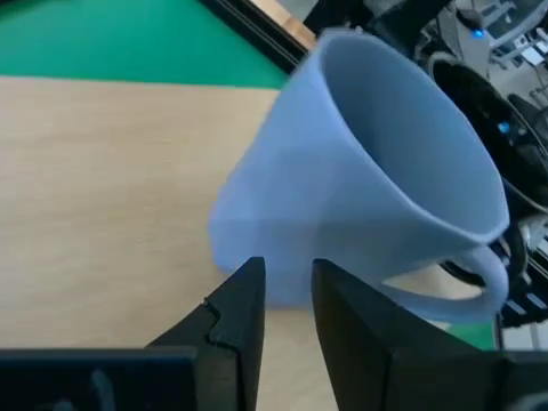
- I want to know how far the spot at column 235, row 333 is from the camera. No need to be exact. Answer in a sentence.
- The spot at column 235, row 333 is at a depth of 6 cm.
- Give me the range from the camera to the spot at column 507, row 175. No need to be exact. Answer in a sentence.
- Judging by eye, the spot at column 507, row 175 is 25 cm from the camera.
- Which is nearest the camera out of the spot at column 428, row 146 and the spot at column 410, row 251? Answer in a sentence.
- From the camera's viewpoint, the closer of the spot at column 428, row 146 and the spot at column 410, row 251 is the spot at column 410, row 251.
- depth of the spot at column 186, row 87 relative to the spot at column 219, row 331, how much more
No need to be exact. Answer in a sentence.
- From the camera, the spot at column 186, row 87 is more distant than the spot at column 219, row 331 by 16 cm.
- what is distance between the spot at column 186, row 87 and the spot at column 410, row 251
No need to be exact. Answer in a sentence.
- The spot at column 410, row 251 lies at a distance from the spot at column 186, row 87 of about 17 cm.
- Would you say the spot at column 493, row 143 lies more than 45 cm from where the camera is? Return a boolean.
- False
